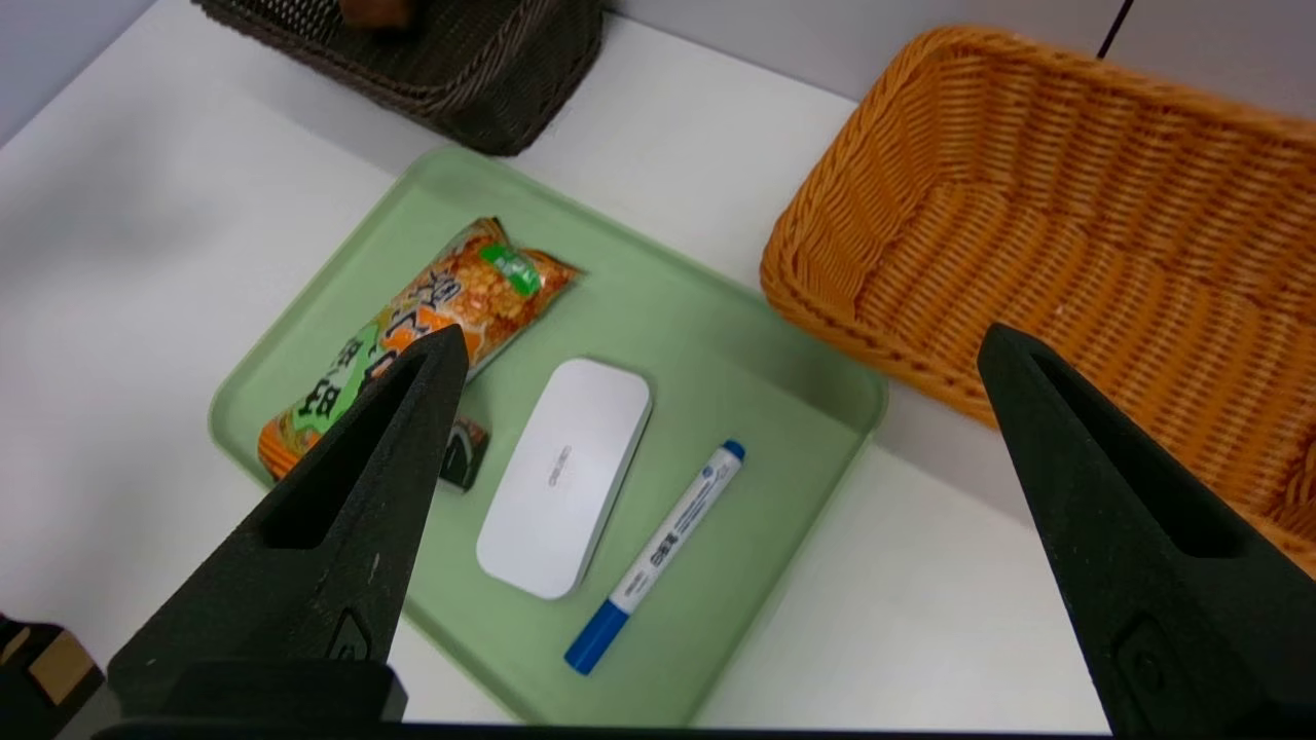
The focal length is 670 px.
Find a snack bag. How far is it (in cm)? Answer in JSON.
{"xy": [490, 284], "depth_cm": 39.3}
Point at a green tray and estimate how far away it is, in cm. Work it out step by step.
Location: (756, 383)
Endpoints: (411, 620), (661, 246)
Span in the image = √((661 − 411)² + (620 − 246)²) = 450 px
Actual span ≈ 27.0 cm
Depth = focal length × actual span / span in the image = 670 × 27.0 / 450 = 40.2 cm
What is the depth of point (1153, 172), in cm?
34.1
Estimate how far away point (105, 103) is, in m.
0.617
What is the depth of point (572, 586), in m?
0.345
